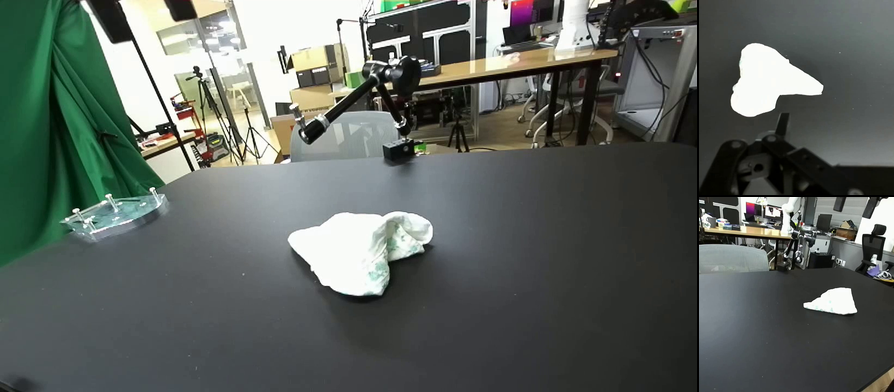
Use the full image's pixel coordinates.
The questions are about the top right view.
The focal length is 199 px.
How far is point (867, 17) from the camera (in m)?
0.42
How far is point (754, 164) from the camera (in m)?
0.11
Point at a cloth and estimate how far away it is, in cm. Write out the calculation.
Pixel: (760, 81)
Edges: (740, 77), (815, 95)
Span in pixels = √((815 - 740)² + (95 - 77)²) = 77 px
Physical span ≈ 18.2 cm
Depth = focal length · physical span / span in pixels = 199 · 18.2 / 77 = 47.0 cm
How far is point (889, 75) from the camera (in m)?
0.48
